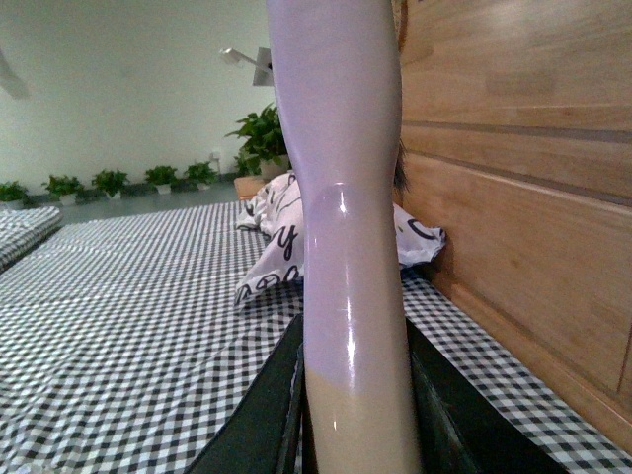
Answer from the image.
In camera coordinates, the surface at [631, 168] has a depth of 37.2 centimetres.
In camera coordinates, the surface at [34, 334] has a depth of 73.8 centimetres.
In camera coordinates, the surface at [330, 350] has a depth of 8.1 centimetres.
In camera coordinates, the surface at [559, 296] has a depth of 47.5 centimetres.
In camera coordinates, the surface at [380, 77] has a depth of 11.0 centimetres.
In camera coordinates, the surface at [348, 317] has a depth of 8.2 centimetres.
